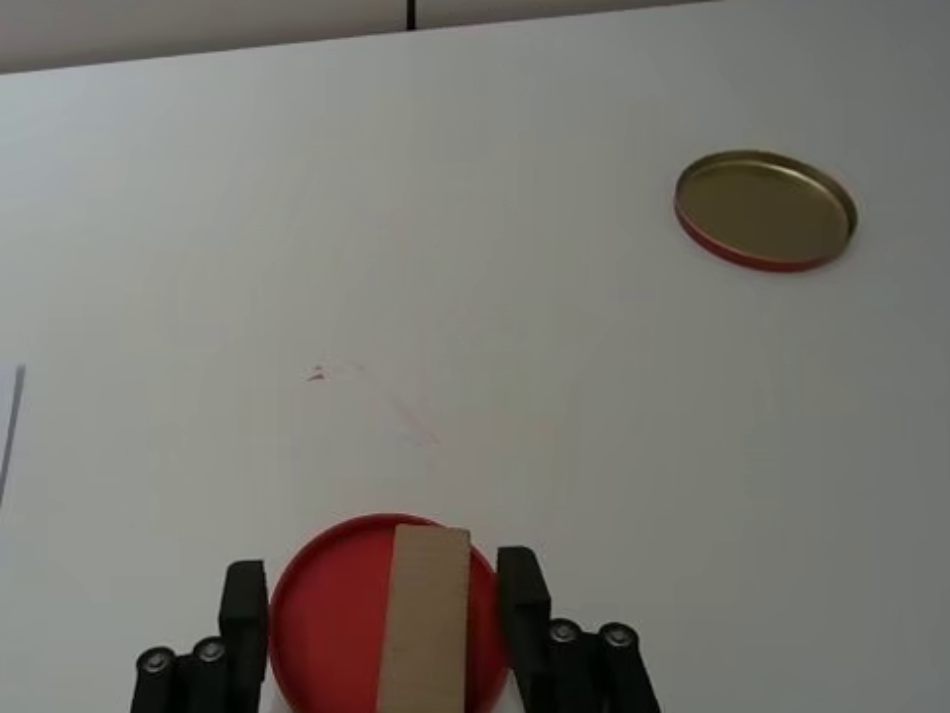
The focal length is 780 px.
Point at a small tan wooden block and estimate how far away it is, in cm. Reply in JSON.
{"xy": [427, 611], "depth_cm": 16.2}
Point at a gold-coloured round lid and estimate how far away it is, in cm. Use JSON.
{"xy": [769, 214], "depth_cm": 29.7}
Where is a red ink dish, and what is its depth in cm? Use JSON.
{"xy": [330, 595], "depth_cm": 21.4}
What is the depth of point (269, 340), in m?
0.28
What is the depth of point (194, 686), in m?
0.14
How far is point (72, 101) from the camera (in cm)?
35.7
